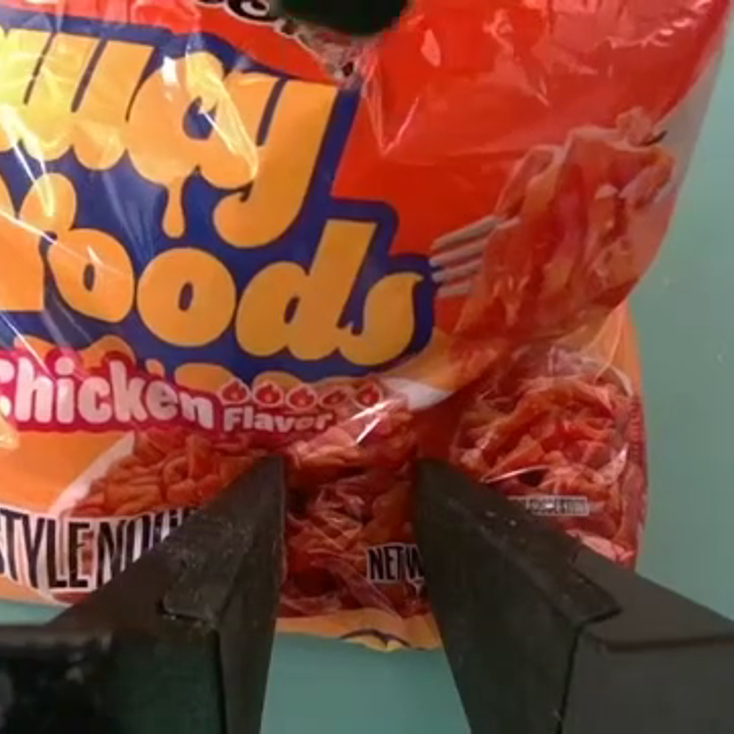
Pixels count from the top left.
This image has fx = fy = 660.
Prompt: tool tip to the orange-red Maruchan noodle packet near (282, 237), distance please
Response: 4.5 cm

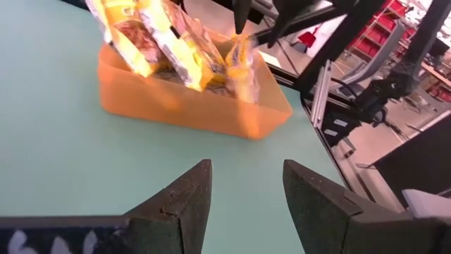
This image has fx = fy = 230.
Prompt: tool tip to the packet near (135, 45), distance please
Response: 18.2 cm

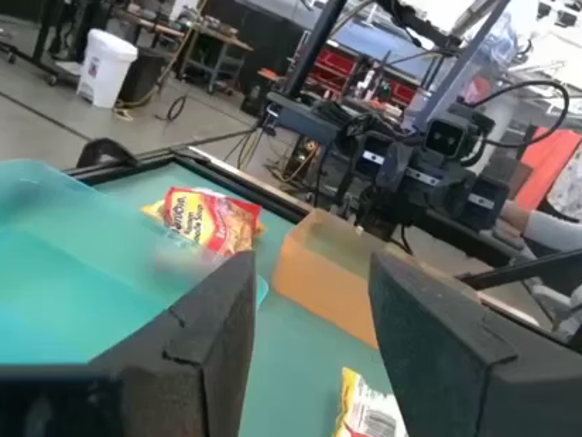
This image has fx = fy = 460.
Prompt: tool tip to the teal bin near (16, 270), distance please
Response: 34.5 cm

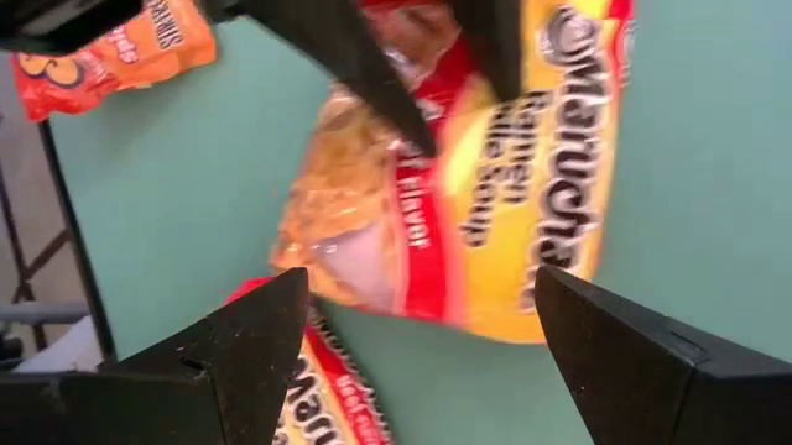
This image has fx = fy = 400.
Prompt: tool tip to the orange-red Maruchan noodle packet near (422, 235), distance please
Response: 3.0 cm

